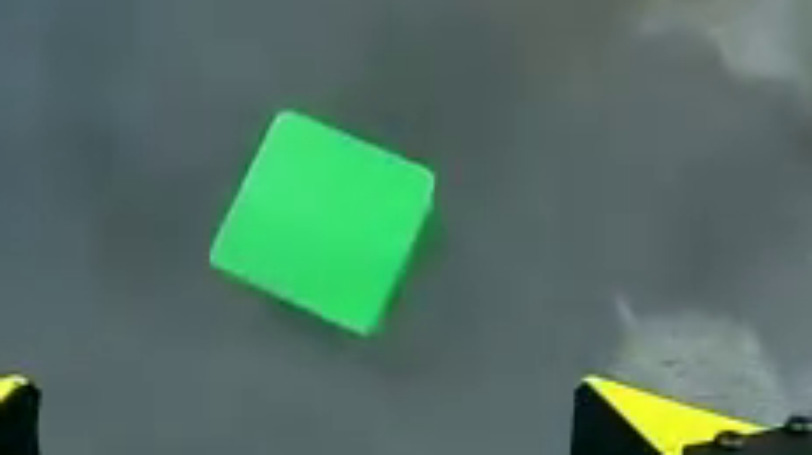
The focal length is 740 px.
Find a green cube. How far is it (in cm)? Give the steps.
Location: (327, 211)
Endpoints: (243, 185), (406, 257)
Span in pixels = √((406 - 243)² + (257 - 185)²) = 178 px
Real span ≈ 2.9 cm
Distance = focal length × real span / span in pixels = 740 × 2.9 / 178 = 12.1 cm
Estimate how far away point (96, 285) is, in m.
0.15
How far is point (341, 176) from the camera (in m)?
0.12
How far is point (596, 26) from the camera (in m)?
0.15
